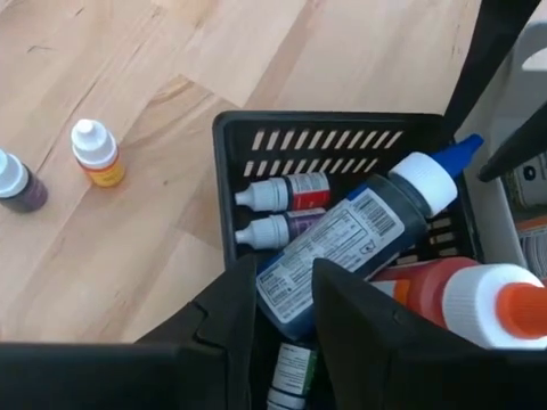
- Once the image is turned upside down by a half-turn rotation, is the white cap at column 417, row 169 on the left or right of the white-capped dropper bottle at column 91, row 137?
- left
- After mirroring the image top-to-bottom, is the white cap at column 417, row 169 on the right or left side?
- right
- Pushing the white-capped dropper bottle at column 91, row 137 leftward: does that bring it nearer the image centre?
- no
